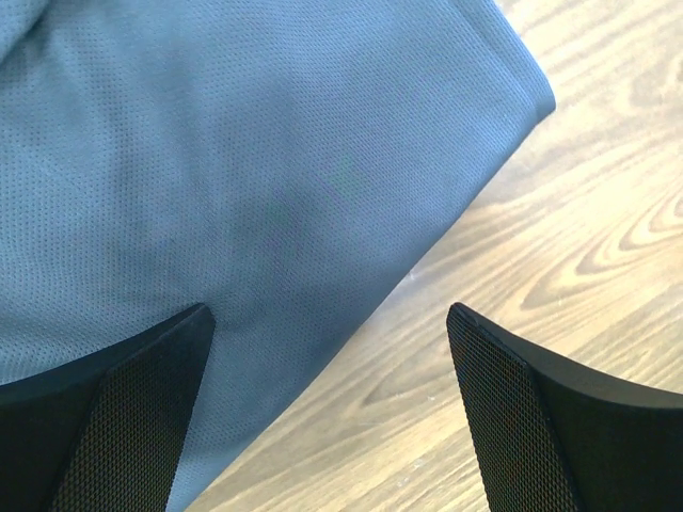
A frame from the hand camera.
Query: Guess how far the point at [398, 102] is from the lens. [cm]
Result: 15 cm.
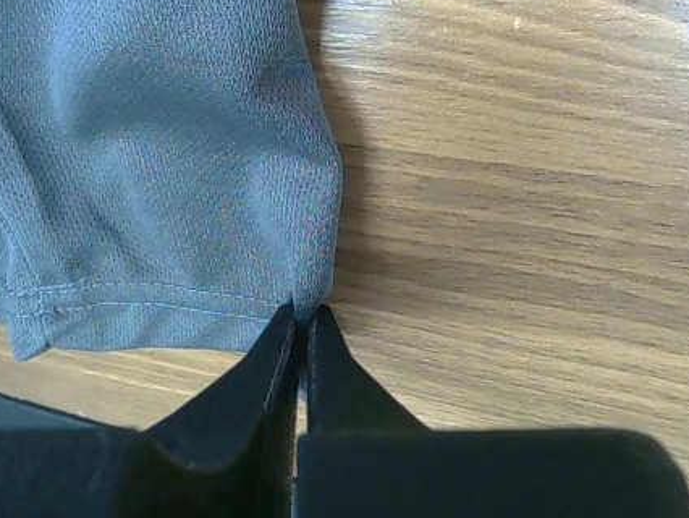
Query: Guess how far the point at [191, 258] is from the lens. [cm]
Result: 15 cm.
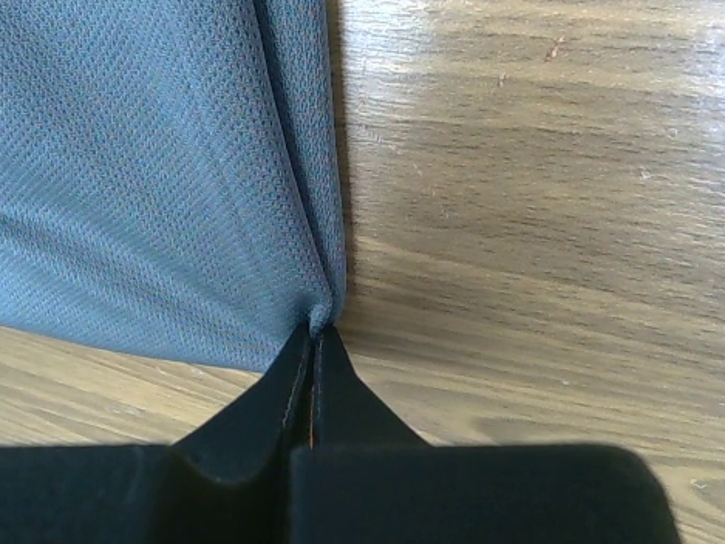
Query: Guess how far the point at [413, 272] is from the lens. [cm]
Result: 13 cm.
